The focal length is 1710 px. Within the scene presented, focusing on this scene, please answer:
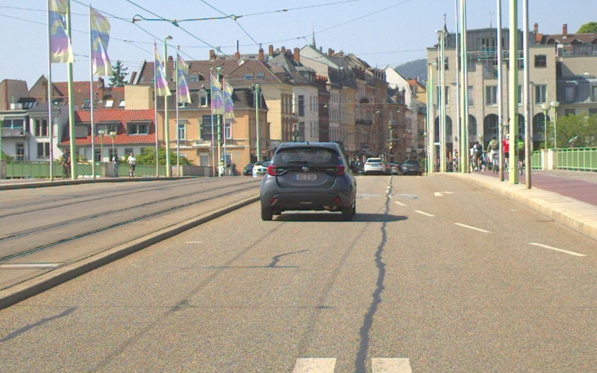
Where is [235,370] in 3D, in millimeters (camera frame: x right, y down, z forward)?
(-414, 1206, 11316)

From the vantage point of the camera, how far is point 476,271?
19.7 meters

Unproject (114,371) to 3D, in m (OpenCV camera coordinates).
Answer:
(-1.21, 1.21, 11.27)

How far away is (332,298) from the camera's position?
16.4 meters

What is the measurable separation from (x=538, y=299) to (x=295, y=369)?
215 inches

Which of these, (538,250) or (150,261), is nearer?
(150,261)

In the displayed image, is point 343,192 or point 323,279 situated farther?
point 343,192

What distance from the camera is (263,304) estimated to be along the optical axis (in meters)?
15.8

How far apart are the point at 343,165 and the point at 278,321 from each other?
17.0 meters

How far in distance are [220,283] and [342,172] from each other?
13391 mm

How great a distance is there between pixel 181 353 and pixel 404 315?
10.5ft

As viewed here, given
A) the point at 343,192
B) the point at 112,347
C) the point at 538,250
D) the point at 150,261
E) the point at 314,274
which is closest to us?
the point at 112,347

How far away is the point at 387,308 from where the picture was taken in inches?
633

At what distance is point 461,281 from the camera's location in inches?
726

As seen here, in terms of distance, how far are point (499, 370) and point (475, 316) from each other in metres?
3.33

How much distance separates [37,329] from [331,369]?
325 centimetres

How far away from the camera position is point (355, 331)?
13.7 meters

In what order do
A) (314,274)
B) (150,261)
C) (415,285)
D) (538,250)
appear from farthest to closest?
1. (538,250)
2. (150,261)
3. (314,274)
4. (415,285)

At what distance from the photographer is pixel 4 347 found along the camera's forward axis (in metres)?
12.6

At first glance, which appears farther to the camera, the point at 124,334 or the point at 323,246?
the point at 323,246

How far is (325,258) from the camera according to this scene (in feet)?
70.6

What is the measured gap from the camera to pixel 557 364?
11722 millimetres

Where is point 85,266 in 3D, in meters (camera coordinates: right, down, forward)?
(-2.39, 0.89, 19.20)
